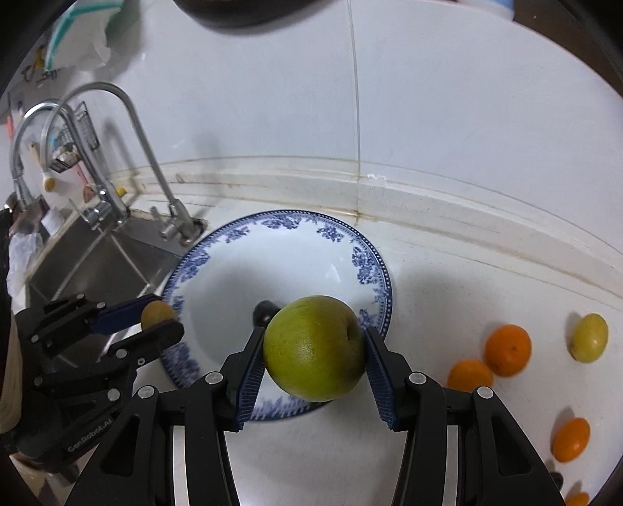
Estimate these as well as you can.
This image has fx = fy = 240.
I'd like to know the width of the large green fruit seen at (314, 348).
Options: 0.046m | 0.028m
0.046m
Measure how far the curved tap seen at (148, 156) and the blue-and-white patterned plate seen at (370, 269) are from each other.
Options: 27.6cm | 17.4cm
27.6cm
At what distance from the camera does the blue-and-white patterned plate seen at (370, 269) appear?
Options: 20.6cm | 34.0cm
20.6cm
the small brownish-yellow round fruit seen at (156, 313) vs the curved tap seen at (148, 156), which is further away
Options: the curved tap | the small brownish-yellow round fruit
the curved tap
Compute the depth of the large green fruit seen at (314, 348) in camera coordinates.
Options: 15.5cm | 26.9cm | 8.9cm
8.9cm
